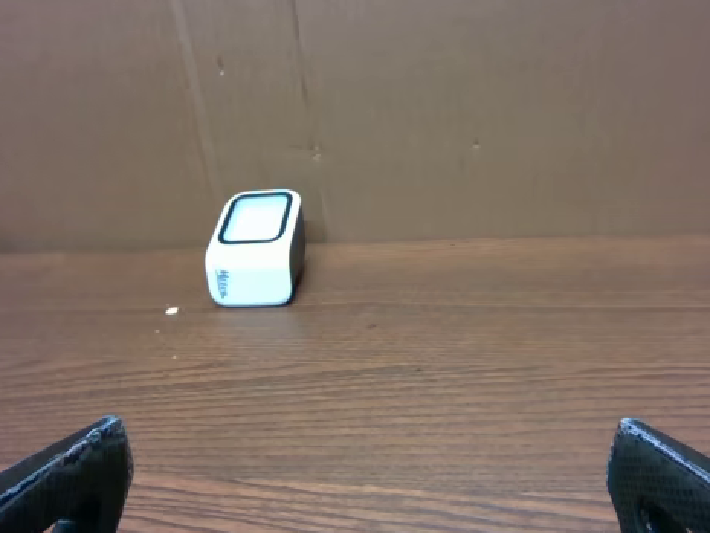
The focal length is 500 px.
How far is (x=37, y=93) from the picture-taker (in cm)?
64.6

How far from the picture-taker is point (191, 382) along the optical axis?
42.0 cm

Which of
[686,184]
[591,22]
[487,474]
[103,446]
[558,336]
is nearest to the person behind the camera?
[103,446]

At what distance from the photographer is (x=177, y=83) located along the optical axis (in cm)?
60.7

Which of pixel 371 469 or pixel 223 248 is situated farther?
pixel 223 248

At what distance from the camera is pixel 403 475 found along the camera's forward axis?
31.0cm

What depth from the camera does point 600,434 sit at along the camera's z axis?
1.055 feet

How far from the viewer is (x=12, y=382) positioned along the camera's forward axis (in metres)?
0.45

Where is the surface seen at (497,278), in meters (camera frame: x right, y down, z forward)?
(0.152, 0.013, 0.525)

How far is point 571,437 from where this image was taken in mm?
323

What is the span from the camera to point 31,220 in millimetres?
733

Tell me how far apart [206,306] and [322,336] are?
15.2cm

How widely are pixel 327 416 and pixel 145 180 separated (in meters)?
0.46

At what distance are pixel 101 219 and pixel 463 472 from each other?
2.033 ft

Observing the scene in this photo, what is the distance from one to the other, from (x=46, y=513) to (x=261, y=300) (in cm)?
44.8

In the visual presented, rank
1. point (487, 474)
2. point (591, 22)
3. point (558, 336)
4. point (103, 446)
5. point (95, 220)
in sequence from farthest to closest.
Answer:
point (95, 220) → point (591, 22) → point (558, 336) → point (487, 474) → point (103, 446)

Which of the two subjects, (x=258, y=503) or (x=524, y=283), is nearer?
(x=258, y=503)

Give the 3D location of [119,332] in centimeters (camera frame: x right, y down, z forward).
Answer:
(-23.9, 6.7, 50.9)

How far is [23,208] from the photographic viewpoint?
2.383 ft

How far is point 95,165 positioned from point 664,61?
2.304 ft

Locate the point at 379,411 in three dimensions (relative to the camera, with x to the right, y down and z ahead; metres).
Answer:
(0.018, 0.107, 0.365)

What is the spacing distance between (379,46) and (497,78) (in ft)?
0.45

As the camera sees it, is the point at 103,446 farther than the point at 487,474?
No
